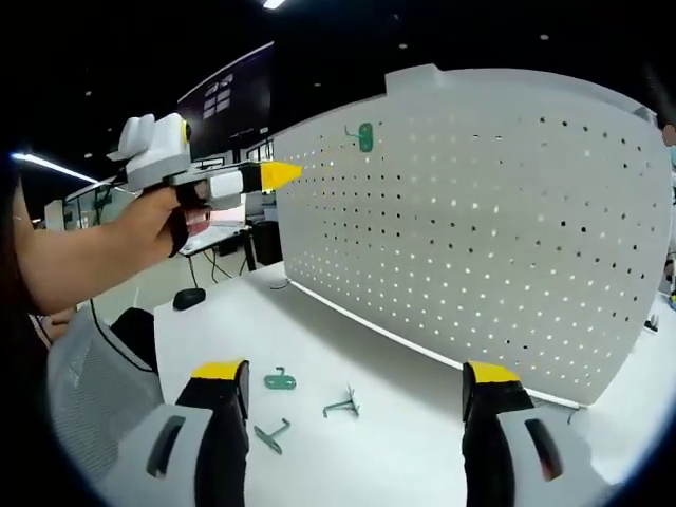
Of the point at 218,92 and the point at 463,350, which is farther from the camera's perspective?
the point at 218,92

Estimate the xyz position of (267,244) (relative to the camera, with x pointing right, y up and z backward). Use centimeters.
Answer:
(-107.9, 18.5, -273.2)

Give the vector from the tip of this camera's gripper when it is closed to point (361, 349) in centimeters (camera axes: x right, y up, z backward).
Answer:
(0.5, -9.0, -21.1)

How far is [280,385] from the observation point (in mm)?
255

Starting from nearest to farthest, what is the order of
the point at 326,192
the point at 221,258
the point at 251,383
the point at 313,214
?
the point at 251,383, the point at 326,192, the point at 313,214, the point at 221,258

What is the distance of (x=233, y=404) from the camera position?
6.5 centimetres

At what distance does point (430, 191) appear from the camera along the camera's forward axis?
24.7 centimetres

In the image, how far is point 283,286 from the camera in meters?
0.55

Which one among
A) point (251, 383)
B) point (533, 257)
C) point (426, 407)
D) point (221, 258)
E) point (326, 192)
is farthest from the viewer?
point (221, 258)

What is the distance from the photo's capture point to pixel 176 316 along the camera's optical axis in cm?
40.0

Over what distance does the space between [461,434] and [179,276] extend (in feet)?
11.64

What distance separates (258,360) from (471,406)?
32.6cm

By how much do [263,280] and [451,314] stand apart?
1.622 feet

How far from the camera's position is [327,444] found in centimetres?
18.2

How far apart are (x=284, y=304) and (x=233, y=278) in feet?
0.83

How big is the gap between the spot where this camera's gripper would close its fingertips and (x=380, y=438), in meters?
0.16

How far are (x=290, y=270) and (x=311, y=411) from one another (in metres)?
0.38

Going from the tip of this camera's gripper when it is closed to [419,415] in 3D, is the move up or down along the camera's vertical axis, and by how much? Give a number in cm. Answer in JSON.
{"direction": "down", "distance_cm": 13.4}

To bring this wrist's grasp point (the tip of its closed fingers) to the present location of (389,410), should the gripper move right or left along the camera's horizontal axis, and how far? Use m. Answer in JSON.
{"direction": "right", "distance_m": 0.035}

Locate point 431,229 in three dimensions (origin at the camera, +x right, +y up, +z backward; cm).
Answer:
(9.8, 3.6, -26.1)

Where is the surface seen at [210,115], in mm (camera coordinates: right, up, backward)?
(-517, 526, -570)

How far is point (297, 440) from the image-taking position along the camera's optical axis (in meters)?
0.18

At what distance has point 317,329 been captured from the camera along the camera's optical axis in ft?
1.29

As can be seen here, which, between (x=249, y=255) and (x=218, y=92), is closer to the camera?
(x=218, y=92)

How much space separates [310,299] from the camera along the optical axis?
0.49 metres

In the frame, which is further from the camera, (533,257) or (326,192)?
(326,192)

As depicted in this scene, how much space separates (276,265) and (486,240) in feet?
2.03
